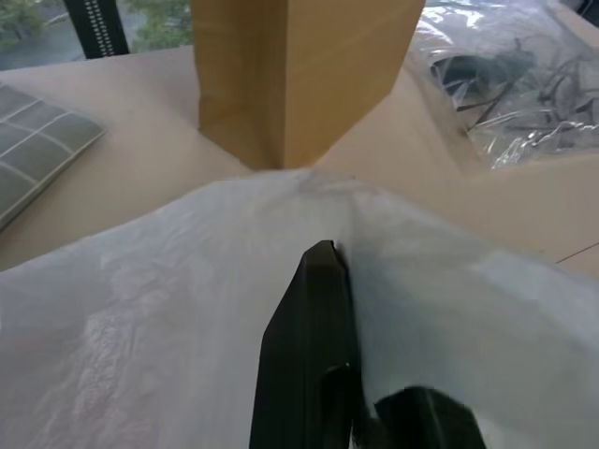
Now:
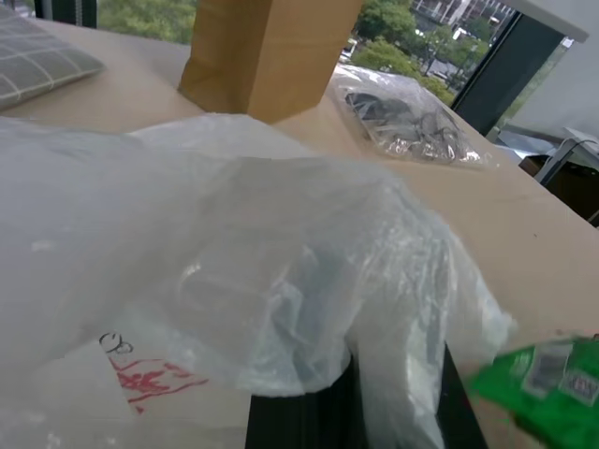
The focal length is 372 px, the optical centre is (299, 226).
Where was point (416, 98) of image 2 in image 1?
[543, 41]
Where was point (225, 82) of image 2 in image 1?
[249, 123]
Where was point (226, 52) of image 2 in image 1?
[241, 85]
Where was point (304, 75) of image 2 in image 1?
[363, 74]
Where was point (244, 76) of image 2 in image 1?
[271, 117]
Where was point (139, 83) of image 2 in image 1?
[152, 133]
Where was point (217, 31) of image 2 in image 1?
[224, 57]
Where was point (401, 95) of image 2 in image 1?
[516, 41]
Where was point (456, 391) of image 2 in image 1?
on the gripper
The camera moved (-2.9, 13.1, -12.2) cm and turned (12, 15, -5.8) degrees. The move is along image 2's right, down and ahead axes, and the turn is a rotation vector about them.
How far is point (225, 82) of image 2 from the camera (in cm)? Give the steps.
Same point in image 1: (249, 123)
Lens distortion: small
Without the rotation = (249, 123) rotated by (-12, -15, 5.8) degrees = (155, 190)
Parallax in y = 190 - 82 = 108 px
Pixels from centre = 190 - 226 = -36 px
Depth = (focal length * move down - pixels from centre * move ahead) / parallax = (372 * 13.1 - (-36) * (-12.2)) / 108 = (4873.2 - 439.2) / 108 = 4434 / 108 = 41.1 cm
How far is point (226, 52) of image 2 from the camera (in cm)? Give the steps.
Same point in image 1: (241, 85)
Lens distortion: small
Without the rotation = (241, 85) rotated by (-12, -15, 5.8) degrees = (152, 152)
Parallax in y = 152 - 52 = 100 px
Pixels from centre = 152 - 226 = -74 px
Depth = (focal length * move down - pixels from centre * move ahead) / parallax = (372 * 13.1 - (-74) * (-12.2)) / 100 = (4873.2 - 902.8) / 100 = 3970.4 / 100 = 39.7 cm
